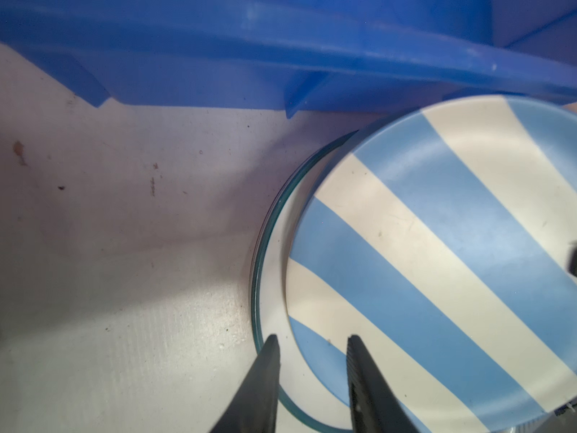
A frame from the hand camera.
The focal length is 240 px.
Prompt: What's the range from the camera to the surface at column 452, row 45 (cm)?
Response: about 8.9 centimetres

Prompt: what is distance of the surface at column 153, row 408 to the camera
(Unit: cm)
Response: about 15.6 centimetres

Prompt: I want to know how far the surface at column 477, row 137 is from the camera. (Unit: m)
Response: about 0.108 metres

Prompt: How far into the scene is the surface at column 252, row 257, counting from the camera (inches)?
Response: about 6.6 inches

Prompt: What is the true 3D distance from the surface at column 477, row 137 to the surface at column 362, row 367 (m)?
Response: about 0.111 metres

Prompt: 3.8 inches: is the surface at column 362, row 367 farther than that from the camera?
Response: no

